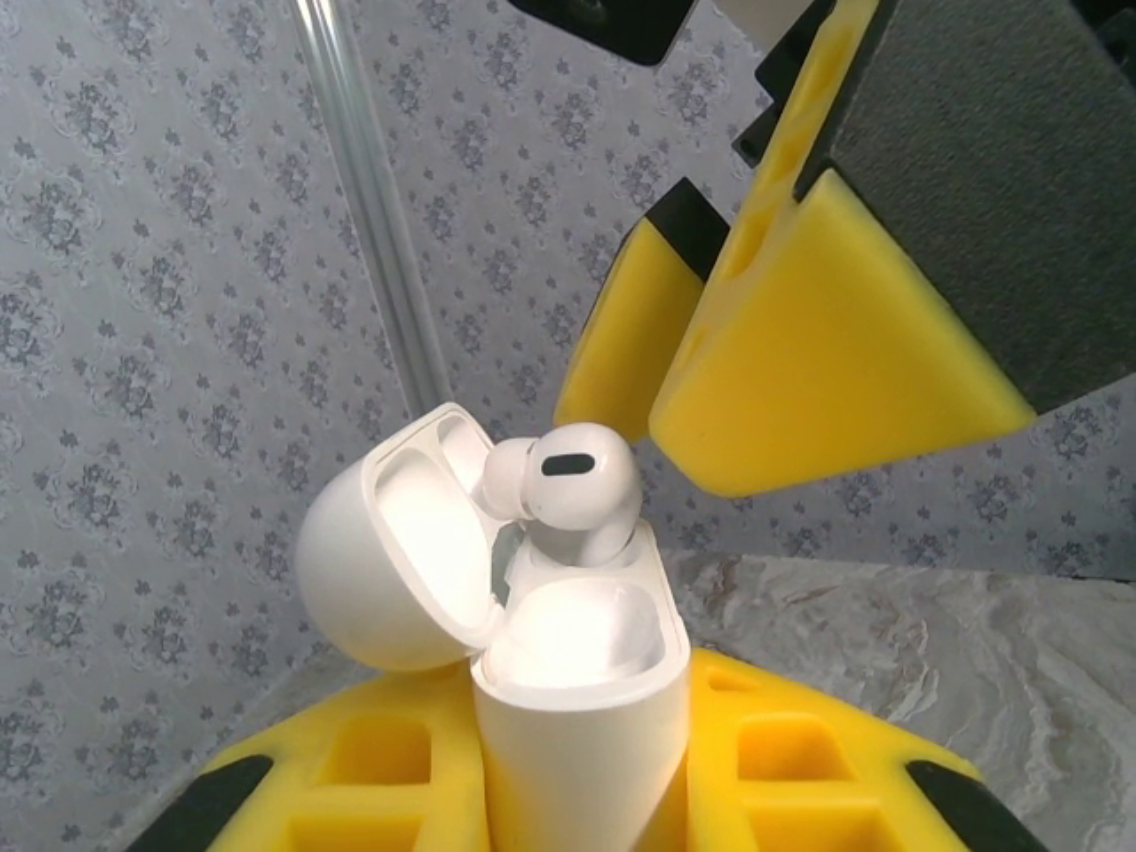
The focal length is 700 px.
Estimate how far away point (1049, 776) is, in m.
0.41
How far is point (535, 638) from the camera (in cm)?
6.3
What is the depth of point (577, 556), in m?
0.07
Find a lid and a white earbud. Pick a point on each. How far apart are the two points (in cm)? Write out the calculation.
Lid: at (428, 604), depth ≈ 6.0 cm
White earbud: at (570, 480), depth ≈ 7.0 cm
Gap in the image plane ≈ 1.6 cm
Depth gap = 7.0 - 6.0 = 1.0 cm
Straight-line distance = sqrt(gap in the image plane^2 + depth gap^2) = sqrt(1.6^2 + 1.0^2) = 1.9 cm
